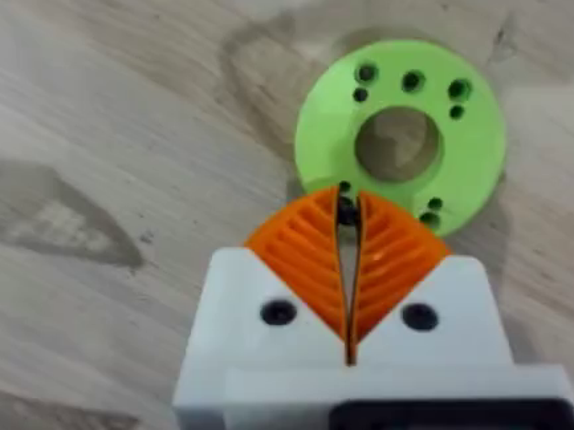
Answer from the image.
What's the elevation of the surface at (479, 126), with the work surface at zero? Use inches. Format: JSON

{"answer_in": 0.7}

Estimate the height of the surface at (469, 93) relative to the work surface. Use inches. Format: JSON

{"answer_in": 0.7}

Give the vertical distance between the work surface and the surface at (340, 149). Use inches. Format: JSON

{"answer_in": 0.8}

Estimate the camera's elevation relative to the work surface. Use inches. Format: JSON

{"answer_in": 8.6}

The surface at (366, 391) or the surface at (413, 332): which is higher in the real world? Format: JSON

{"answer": "surface at (366, 391)"}

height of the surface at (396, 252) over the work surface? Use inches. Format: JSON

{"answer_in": 3.7}

